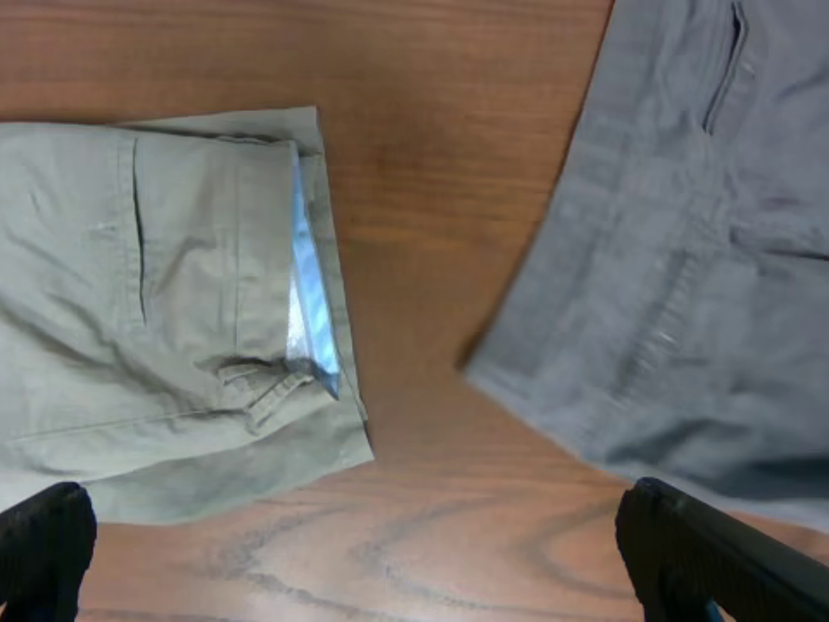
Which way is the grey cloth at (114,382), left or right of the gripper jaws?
Left
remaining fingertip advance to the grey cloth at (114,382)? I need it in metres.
0.229 m
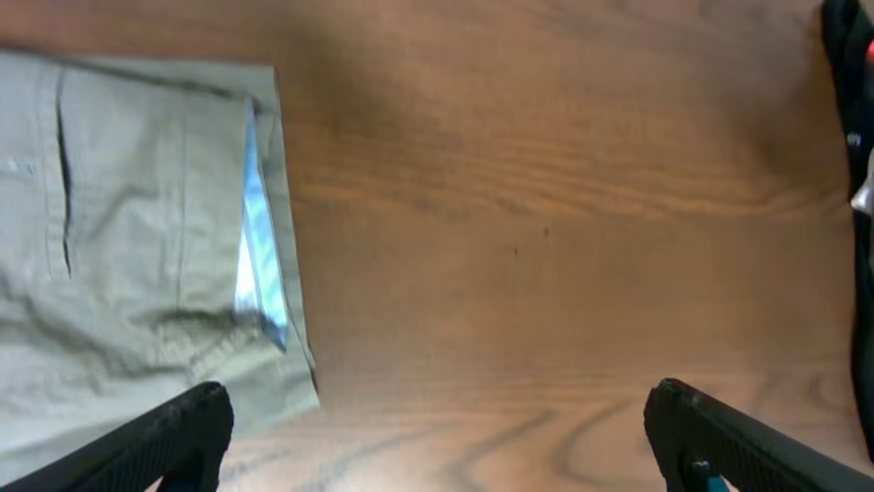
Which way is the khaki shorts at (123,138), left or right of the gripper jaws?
Left
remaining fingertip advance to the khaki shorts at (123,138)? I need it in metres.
0.213 m
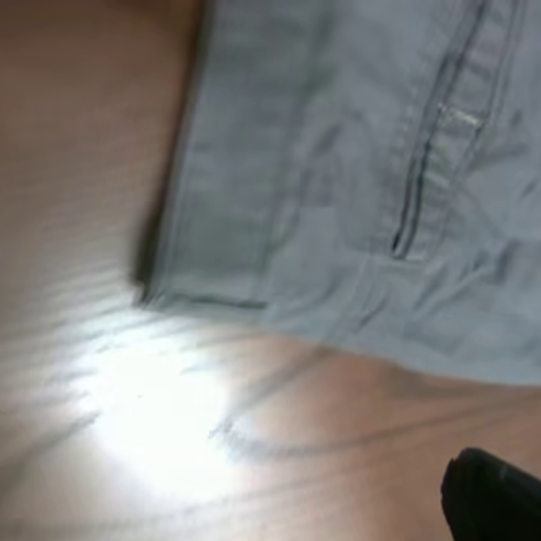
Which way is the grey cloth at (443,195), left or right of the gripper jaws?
Right
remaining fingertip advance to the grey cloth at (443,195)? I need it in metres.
0.153 m
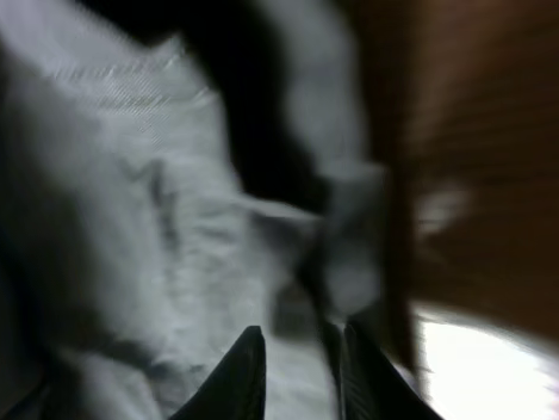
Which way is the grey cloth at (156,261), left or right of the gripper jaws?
Left
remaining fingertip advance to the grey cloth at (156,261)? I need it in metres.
0.051 m
